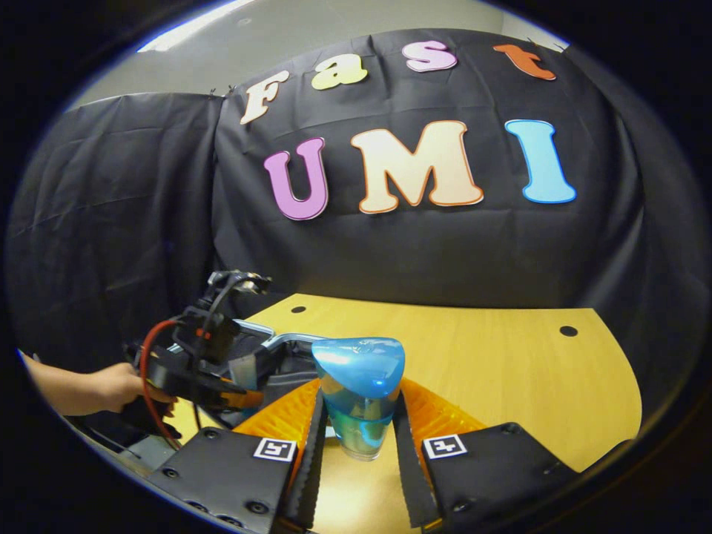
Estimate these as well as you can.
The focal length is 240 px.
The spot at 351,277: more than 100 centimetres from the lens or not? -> no
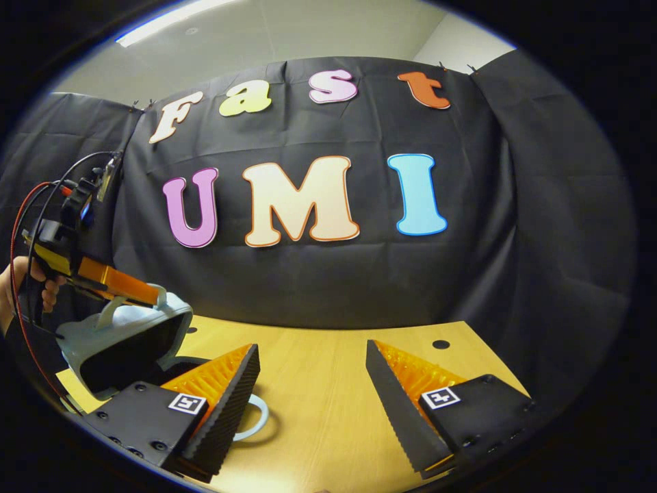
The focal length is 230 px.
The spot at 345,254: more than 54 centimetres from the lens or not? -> yes
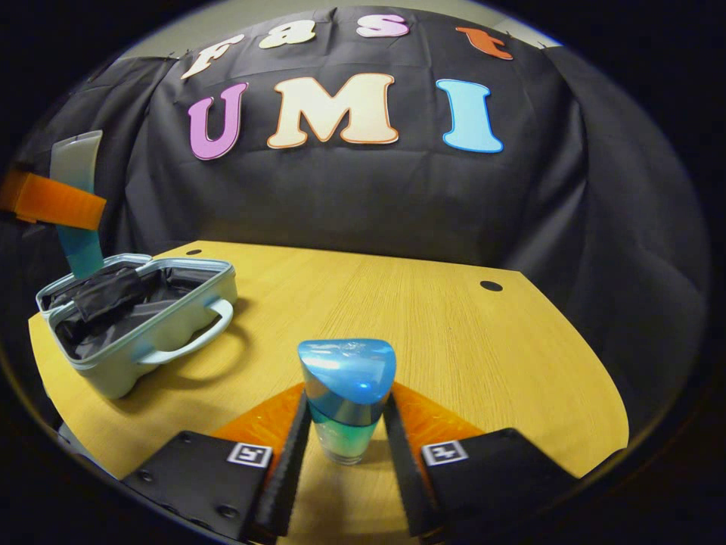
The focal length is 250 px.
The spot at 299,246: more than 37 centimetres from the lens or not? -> yes
